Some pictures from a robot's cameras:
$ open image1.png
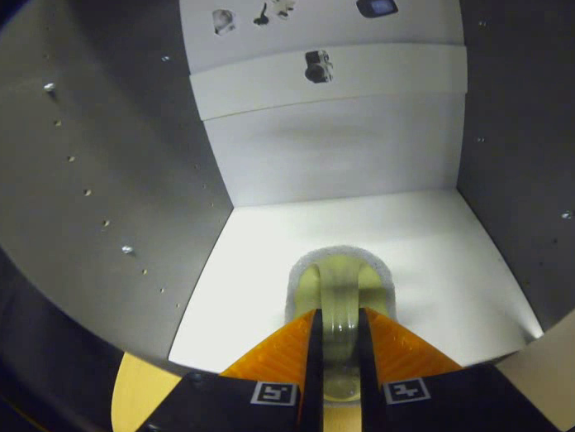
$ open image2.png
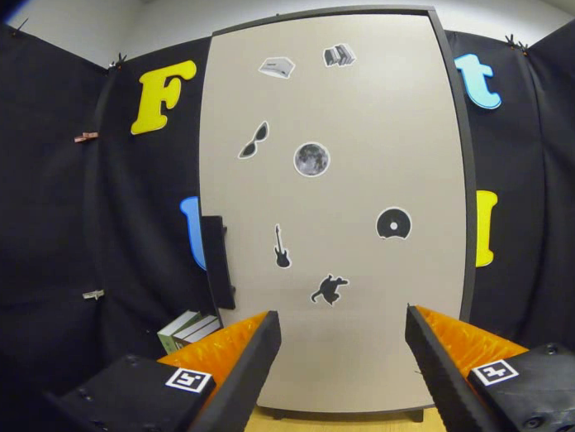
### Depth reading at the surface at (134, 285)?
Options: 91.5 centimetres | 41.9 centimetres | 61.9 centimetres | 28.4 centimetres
91.5 centimetres

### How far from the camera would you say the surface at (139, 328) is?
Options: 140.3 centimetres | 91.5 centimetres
91.5 centimetres

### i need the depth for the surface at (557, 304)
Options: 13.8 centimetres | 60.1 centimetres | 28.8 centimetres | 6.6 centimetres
60.1 centimetres

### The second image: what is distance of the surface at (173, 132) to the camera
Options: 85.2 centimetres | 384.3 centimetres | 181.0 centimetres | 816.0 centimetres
85.2 centimetres

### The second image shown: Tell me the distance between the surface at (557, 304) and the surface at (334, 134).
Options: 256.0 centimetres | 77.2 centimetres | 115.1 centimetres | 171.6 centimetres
115.1 centimetres

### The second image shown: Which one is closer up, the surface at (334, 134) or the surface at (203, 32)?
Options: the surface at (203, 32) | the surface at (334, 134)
the surface at (334, 134)

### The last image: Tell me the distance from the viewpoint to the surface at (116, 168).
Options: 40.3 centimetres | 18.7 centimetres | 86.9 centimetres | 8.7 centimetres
86.9 centimetres

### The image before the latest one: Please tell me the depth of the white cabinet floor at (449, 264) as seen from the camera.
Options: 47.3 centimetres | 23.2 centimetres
23.2 centimetres

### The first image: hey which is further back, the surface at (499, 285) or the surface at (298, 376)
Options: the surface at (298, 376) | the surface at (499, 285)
the surface at (499, 285)

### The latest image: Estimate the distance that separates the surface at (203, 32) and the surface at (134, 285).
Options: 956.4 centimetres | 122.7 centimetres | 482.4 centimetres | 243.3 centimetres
122.7 centimetres

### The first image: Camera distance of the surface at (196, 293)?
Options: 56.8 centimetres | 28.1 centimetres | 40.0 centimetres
28.1 centimetres

